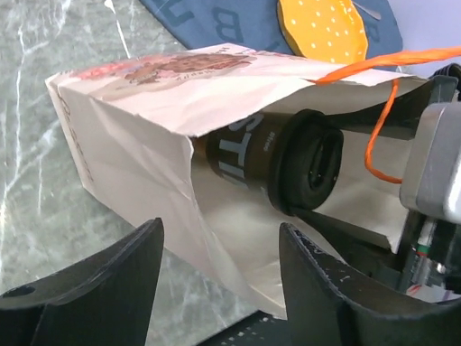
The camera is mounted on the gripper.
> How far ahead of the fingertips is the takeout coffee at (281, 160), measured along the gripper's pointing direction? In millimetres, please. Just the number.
97
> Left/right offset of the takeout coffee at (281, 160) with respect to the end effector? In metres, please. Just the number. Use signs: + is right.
0.039
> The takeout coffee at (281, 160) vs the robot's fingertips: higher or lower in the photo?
higher
